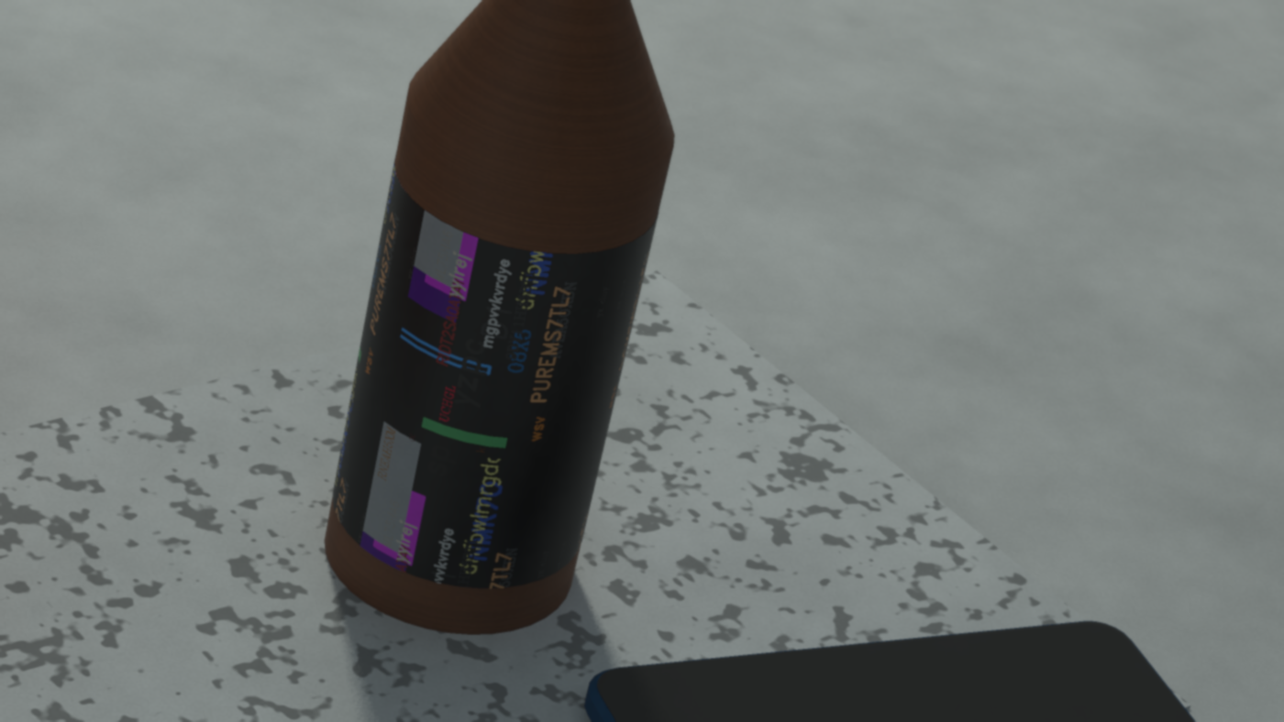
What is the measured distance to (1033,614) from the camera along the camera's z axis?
95.2cm

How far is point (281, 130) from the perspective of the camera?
1.10 meters

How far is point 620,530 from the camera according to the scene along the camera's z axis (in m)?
0.95

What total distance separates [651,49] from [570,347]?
0.36 metres

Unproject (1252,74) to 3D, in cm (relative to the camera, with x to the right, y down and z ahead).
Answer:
(22.4, -10.5, 127.6)

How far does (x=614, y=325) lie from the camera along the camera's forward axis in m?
0.86

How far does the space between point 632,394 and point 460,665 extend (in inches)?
5.80

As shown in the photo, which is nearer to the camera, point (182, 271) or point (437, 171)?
point (437, 171)

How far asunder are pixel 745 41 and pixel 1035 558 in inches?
11.81

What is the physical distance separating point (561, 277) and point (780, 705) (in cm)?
12.8

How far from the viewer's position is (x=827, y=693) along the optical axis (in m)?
0.89

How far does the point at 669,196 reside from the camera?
1112mm

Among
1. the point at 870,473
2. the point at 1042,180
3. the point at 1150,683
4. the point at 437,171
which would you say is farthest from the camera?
the point at 1042,180

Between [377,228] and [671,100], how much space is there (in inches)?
5.88

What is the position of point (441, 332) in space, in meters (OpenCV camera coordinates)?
(-0.049, -0.007, 0.848)

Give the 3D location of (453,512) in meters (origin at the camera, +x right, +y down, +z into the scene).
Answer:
(-0.047, 0.038, 0.873)

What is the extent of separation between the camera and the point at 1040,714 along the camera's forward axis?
0.90 metres

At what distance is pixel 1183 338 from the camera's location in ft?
3.61

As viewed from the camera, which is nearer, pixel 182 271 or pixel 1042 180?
pixel 182 271

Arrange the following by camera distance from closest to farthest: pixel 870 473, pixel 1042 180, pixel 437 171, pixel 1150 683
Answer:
pixel 437 171 → pixel 1150 683 → pixel 870 473 → pixel 1042 180

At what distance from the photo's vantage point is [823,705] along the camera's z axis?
88.4 cm

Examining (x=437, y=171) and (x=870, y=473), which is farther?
(x=870, y=473)
